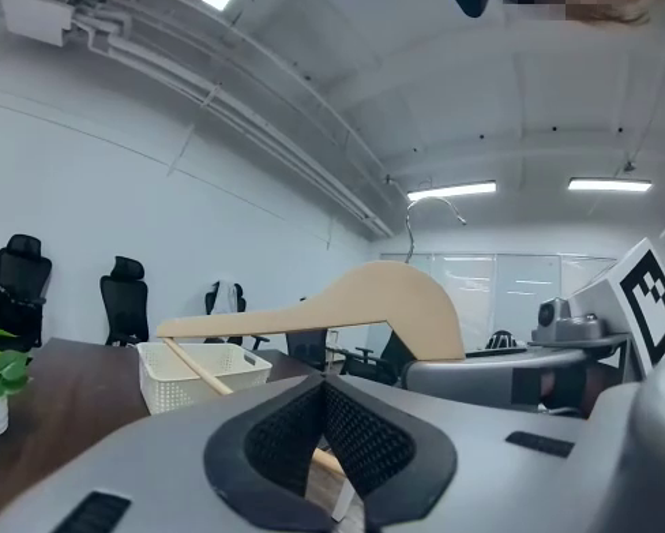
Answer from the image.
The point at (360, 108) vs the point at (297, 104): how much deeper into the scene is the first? approx. 48 cm
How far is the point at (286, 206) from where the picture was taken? approx. 275 cm
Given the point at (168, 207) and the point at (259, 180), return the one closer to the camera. the point at (168, 207)
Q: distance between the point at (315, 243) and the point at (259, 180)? approx. 124 cm
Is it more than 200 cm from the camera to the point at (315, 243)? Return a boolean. true
